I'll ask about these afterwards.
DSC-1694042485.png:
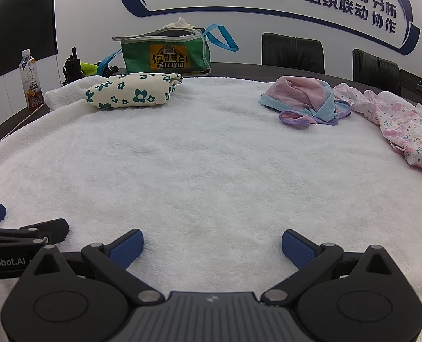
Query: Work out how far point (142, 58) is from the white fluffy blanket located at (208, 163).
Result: Looks like 53.0 cm.
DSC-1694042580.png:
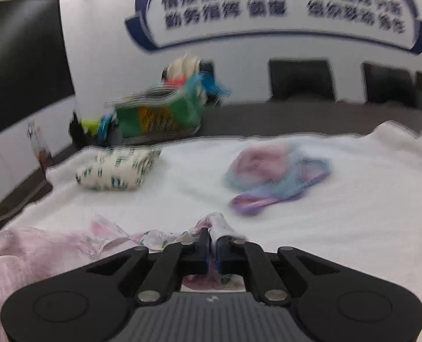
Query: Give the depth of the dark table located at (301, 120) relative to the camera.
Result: I'd say 63.0 cm.
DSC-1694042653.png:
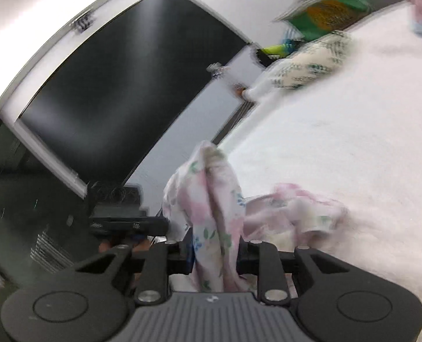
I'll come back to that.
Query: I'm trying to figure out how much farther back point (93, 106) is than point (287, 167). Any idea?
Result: By about 152.2 cm.
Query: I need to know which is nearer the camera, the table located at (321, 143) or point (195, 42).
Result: The nearer one is the table located at (321, 143).
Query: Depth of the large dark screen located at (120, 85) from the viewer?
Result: Its depth is about 185.7 cm.
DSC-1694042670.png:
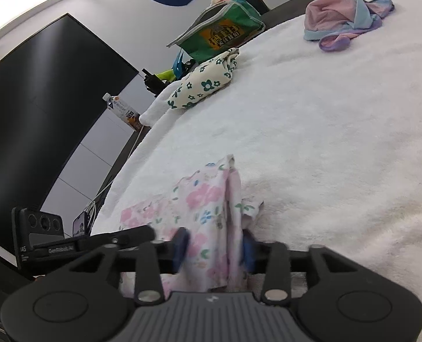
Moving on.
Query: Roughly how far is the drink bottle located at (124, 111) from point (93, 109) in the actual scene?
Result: About 146.7 cm.
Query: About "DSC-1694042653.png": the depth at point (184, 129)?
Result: Point (184, 129) sits about 202.6 cm away.
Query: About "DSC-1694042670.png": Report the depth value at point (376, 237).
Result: That's 9.8 cm.
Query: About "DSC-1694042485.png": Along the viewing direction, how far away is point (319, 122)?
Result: The depth is 31.6 cm.
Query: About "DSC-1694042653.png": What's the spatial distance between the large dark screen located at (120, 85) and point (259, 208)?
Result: Roughly 211.1 cm in a straight line.
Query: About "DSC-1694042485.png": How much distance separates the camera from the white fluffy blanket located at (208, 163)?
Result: 22.3 cm.
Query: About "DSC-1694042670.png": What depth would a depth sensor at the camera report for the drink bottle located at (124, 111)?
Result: Depth: 76.9 cm.
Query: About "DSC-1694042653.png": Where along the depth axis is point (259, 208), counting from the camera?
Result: The camera is 15.1 cm from point (259, 208).
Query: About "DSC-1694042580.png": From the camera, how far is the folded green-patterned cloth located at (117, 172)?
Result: The depth is 39.1 cm.
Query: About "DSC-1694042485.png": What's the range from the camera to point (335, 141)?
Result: About 27.3 cm.
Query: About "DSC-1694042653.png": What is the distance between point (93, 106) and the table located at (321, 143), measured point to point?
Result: ~207.3 cm
